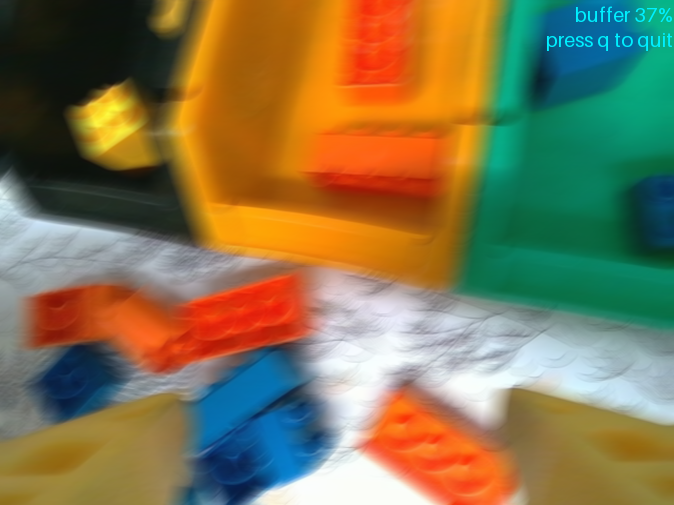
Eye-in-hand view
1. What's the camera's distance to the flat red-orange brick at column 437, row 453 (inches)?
7.4 inches.
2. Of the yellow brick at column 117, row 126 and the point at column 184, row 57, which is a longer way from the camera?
The yellow brick at column 117, row 126.
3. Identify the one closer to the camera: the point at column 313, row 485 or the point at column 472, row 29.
The point at column 472, row 29.
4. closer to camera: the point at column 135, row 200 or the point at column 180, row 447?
The point at column 180, row 447.
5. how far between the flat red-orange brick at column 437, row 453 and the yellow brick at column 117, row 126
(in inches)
9.1 inches.
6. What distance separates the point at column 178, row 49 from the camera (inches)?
6.8 inches.
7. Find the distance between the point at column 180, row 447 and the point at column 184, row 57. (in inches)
6.0 inches.
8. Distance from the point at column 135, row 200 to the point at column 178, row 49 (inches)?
3.0 inches.
